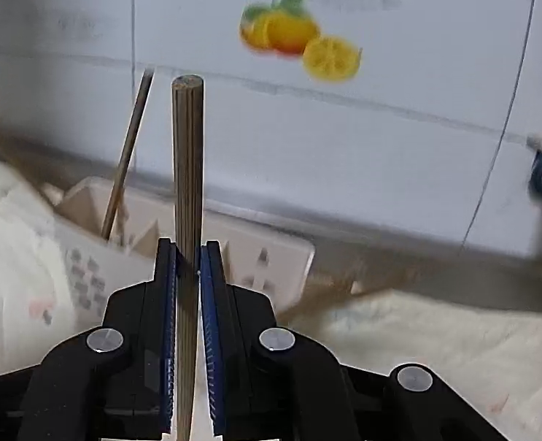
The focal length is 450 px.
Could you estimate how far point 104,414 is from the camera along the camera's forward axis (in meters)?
0.065

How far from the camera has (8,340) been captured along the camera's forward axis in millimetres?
367

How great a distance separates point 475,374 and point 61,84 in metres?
0.513

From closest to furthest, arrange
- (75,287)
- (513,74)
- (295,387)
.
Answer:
(295,387), (513,74), (75,287)

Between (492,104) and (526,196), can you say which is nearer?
(492,104)

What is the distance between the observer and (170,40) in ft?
1.170

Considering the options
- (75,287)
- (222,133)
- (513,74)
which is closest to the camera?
(513,74)

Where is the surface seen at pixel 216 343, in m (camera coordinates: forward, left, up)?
(0.085, 0.010, -0.024)

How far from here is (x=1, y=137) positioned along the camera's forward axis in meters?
0.460

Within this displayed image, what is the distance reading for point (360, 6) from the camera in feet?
1.008

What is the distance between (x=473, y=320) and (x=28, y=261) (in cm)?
46.4

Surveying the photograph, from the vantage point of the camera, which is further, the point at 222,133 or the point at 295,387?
the point at 222,133

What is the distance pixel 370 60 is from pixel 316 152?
93 mm

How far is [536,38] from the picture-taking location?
28.6cm

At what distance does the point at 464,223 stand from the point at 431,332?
0.107 meters

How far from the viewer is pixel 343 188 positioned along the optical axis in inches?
15.70

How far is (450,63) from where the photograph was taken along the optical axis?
315mm

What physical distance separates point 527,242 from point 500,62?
0.175 metres

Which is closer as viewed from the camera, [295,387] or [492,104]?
[295,387]

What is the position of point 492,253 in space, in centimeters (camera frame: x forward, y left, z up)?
(39.1, -21.1, -3.9)

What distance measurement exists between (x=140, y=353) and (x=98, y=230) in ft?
1.025

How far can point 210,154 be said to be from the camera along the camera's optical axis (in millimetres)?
411

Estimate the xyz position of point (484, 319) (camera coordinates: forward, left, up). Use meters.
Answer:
(0.397, -0.209, -0.102)
